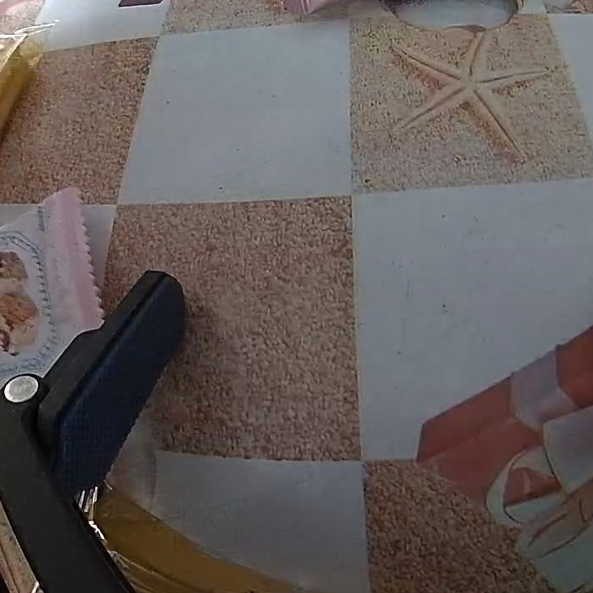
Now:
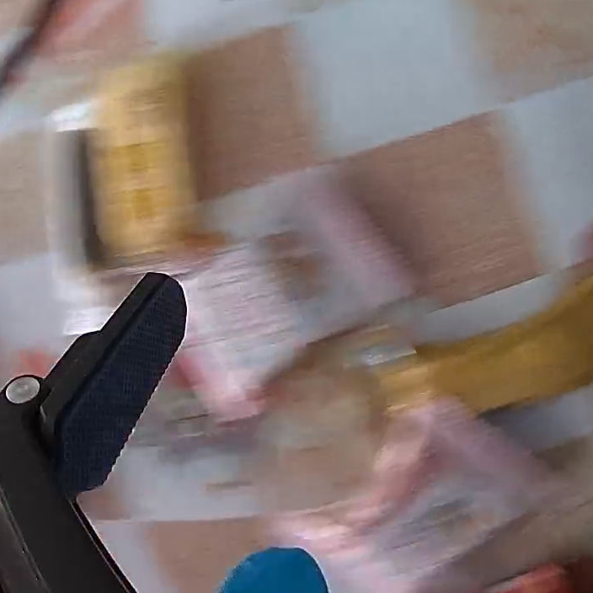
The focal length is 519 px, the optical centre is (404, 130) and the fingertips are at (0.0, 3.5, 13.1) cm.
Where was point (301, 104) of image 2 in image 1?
[125, 128]
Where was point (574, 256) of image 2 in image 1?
[413, 449]
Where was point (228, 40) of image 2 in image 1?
[93, 44]
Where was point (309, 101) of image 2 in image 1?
[134, 127]
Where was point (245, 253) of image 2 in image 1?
out of view
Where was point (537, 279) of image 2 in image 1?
[337, 465]
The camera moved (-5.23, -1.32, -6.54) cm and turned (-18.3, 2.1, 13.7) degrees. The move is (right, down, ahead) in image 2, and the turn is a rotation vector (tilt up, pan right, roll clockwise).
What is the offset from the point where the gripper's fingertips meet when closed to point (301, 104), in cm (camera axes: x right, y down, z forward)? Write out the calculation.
In image 1: (125, 128)
Lens distortion: too large to triangulate
Depth ≈ 19.8 cm
Right of the camera = (x - centre x) · depth / focal length = (301 - 404) · 19.8 / 519 = -3.9 cm
Down from the camera = (y - centre y) · depth / focal length = (104 - 130) · 19.8 / 519 = -1.0 cm
From the fingertips = (right, down, depth) - fingertips = (-3.9, -1.0, 19.8) - (0.0, 3.5, 13.1) = (-3.9, -4.5, 6.7) cm
Between the fingers? no
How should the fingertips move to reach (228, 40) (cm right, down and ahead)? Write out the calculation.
In image 1: (93, 44)
Lens distortion: too large to triangulate
Depth ≈ 20.8 cm
Right of the camera ≈ -7.4 cm
Down from the camera ≈ -3.8 cm
From the fingertips = (right, down, depth) - fingertips = (-7.4, -3.8, 20.8) - (0.0, 3.5, 13.1) = (-7.4, -7.3, 7.7) cm
Between the fingers? no
